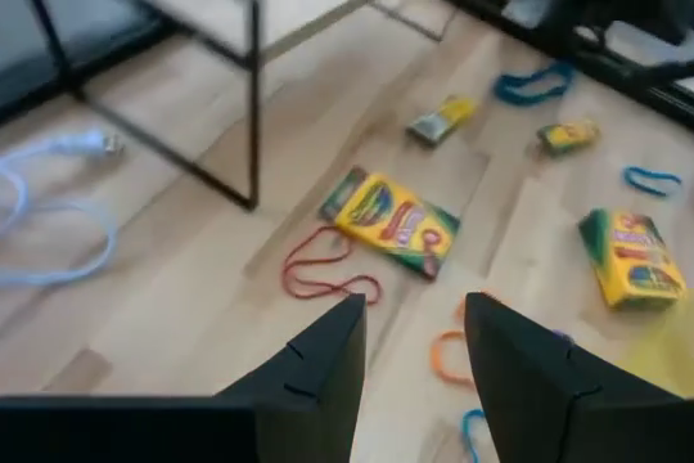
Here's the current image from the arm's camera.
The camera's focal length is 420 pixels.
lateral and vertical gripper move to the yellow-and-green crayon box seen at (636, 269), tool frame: right: 22.7 centimetres / down: 10.6 centimetres
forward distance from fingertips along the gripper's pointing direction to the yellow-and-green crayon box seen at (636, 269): 25.6 centimetres
